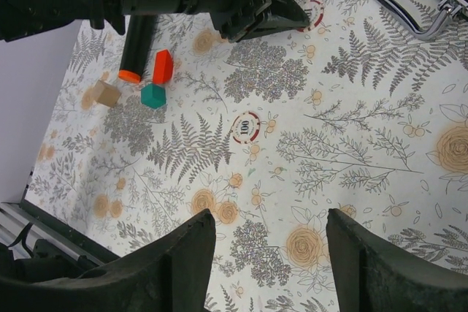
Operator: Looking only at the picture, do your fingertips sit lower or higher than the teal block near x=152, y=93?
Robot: lower
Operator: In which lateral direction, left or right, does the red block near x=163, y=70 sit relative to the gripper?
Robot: left
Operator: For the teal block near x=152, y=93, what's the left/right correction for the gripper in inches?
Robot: 6.8 in to the left
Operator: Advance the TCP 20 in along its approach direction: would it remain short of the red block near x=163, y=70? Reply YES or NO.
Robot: NO
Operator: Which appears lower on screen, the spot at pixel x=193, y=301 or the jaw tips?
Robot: the spot at pixel x=193, y=301
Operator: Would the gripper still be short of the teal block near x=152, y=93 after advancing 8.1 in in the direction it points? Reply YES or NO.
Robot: YES
